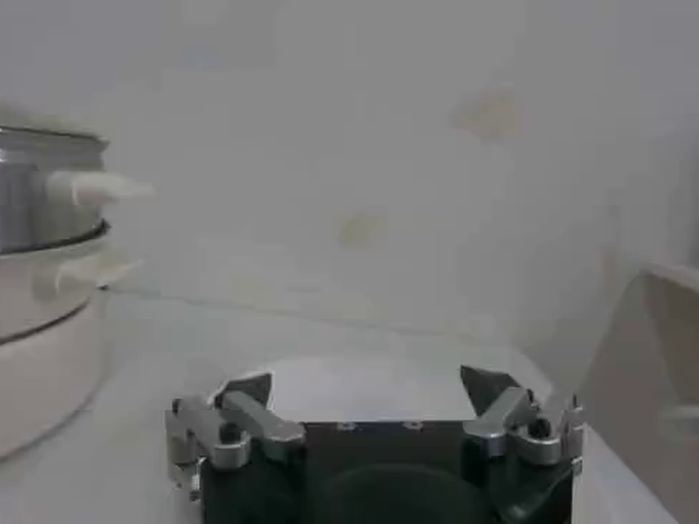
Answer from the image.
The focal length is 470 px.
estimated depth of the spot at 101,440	0.353 metres.
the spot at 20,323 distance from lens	0.300 metres.
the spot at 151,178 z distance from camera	0.640 metres.
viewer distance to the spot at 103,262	0.339 metres.
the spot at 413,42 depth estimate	0.607 metres.
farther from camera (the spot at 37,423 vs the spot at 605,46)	The spot at 605,46.
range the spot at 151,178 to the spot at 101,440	0.391 metres.
